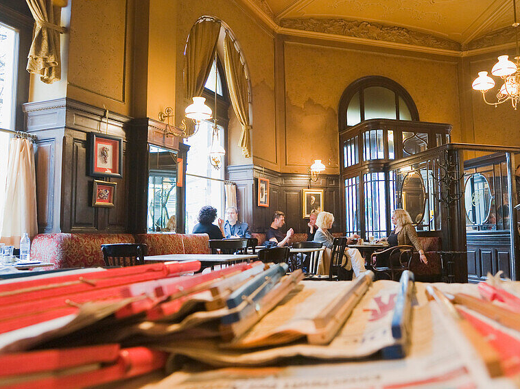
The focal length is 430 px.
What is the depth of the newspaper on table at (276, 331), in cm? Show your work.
Endpoints: (164, 348), (392, 333)
True size ≈ 32.7 cm
Size in the image = sqrt((392 - 164)^2 + (348 - 333)^2) = 228 px
Depth = focal length * true size / size in the image = 430 * 32.7 / 228 = 61.7 cm
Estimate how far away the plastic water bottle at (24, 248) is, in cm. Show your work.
Endpoints: (25, 232), (24, 260)
True size ≈ 27.5 cm
Size in the image = sqrt((25 - 24)^2 + (260 - 232)^2) = 28 px
Depth = focal length * true size / size in the image = 430 * 27.5 / 28 = 422.3 cm
